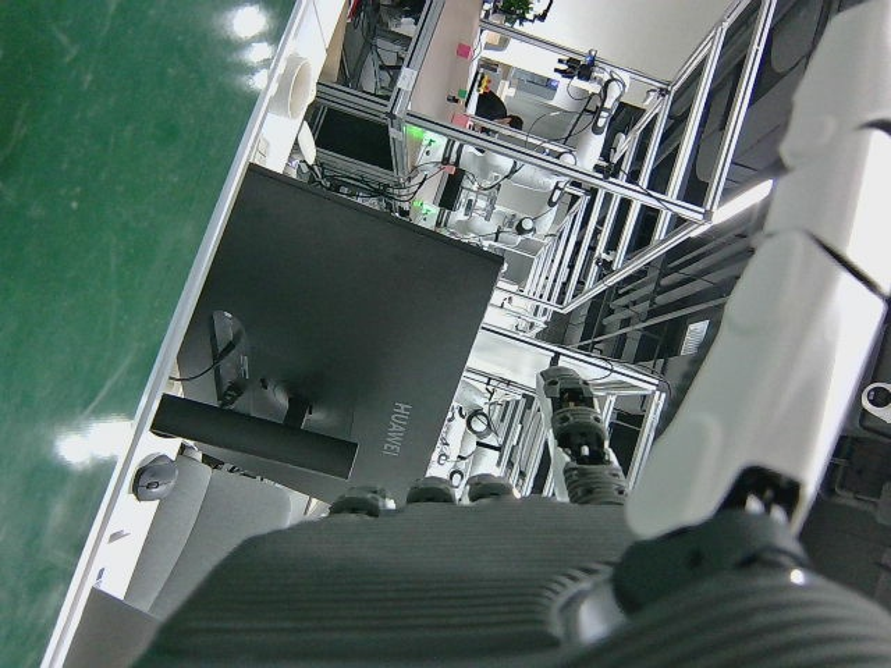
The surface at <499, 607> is 120 millimeters above the table.
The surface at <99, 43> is 0 millimeters above the table.
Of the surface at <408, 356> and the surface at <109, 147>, the surface at <109, 147> is lower.
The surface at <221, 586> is 81 millimeters above the table.
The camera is 99 millimeters above the table.
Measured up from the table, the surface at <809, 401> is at 148 millimeters.
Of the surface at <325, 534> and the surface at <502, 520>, the surface at <325, 534> is lower.
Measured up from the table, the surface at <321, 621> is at 97 millimeters.
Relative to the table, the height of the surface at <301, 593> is 93 millimeters.
